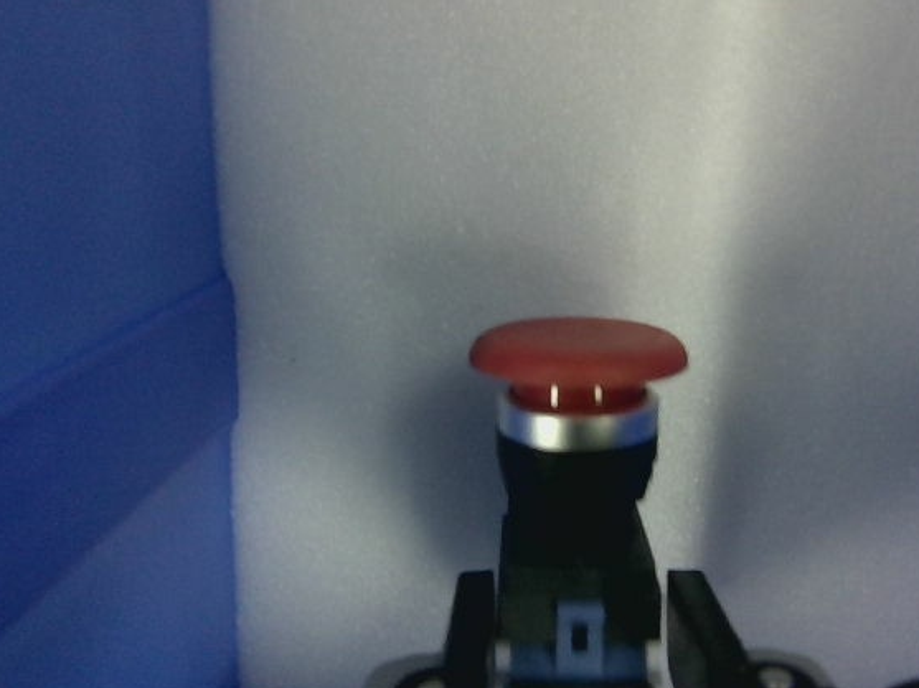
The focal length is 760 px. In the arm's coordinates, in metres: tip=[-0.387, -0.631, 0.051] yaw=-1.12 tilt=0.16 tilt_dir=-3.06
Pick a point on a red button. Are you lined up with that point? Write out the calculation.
Red button: at (573, 365)
Spot straight below the gripper: (581, 621)
Error right in the picture ≈ -0.002 m
Error up in the picture ≈ 0.056 m
Picture right, in the arm's axes = (cos(yaw), sin(yaw)) = (cos(-1.12), sin(-1.12)) = (0.436, -0.900)
Picture up, in the arm's axes = (-sin(yaw), cos(yaw)) = (0.900, 0.436)
Move = error right * picture right + error up * picture up = -0.002 * (0.436, -0.900) + 0.056 * (0.900, 0.436) = (0.050, 0.026) m
New position = tip + move = (-0.387, -0.631) + (0.050, 0.026) = (-0.337, -0.605) m
Length of the move = sqrt(0.050^2 + 0.026^2) = 0.056 m
Lined up (within 0.02 m)? 0.056 >= 0.02, so no
